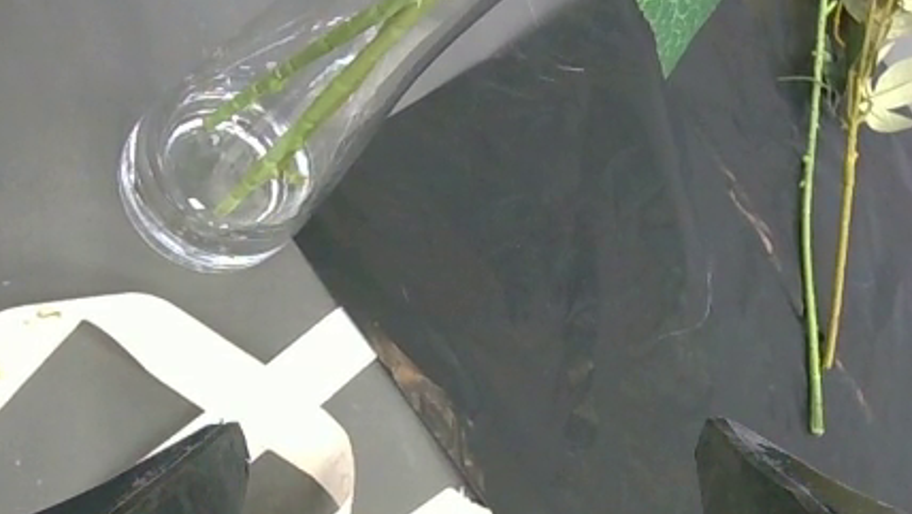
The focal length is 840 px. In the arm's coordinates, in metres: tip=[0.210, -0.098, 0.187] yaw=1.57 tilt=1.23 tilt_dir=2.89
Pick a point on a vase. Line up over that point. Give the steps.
Vase: pixel (188, 161)
Going straight down, the gripper lands at: (188, 506)
Offset right in the image ≈ -0.016 m
Offset up in the image ≈ 0.120 m
Image right, in the arm's axes = (cos(yaw), sin(yaw)) = (cos(1.57), sin(1.57)) = (0.001, 1.000)
Image up, in the arm's axes = (-sin(yaw), cos(yaw)) = (-1.000, 0.001)
Move = offset right · image right + offset up · image up = -0.016 · (0.001, 1.000) + 0.120 · (-1.000, 0.001) = (-0.120, -0.016) m
Target = tip + move = (0.210, -0.098) + (-0.120, -0.016) = (0.090, -0.114) m
Distance to move = √((-0.120)² + (-0.016)²) = 0.121 m
Lined up to begin with (within 0.02 m)? 0.121 ≥ 0.02, so no
